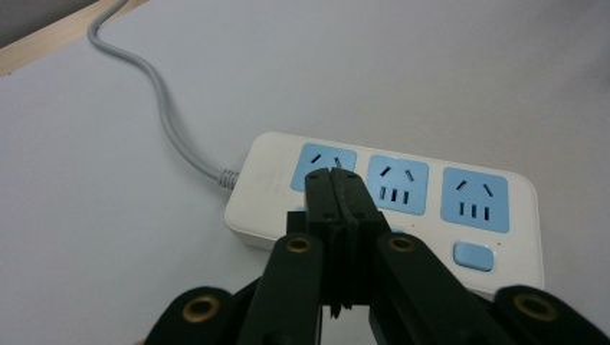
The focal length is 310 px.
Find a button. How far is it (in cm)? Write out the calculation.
Pixel: (474, 256)
Endpoints: (471, 267), (475, 245)
Apparent span = √((475 − 471)² + (267 − 245)²) = 22 px
Actual span ≈ 1.2 cm
Depth = focal length × actual span ÷ apparent span = 310 × 1.2 ÷ 22 = 16.9 cm
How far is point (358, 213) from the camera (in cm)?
8.3
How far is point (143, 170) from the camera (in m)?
0.238
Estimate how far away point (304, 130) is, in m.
0.243
